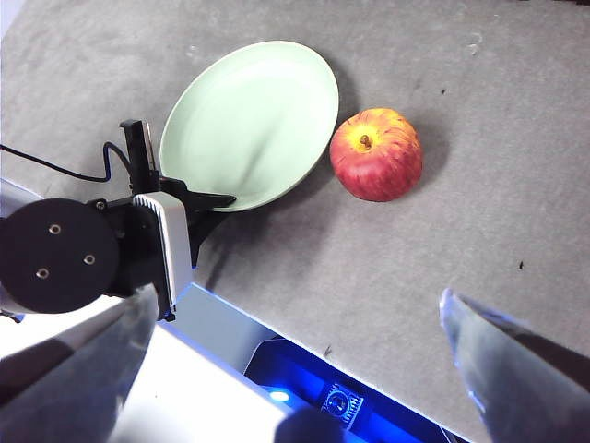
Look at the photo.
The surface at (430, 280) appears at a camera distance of 32.9 centimeters.
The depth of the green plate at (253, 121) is 45.2 centimeters.
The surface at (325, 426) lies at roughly 34.7 centimeters from the camera.
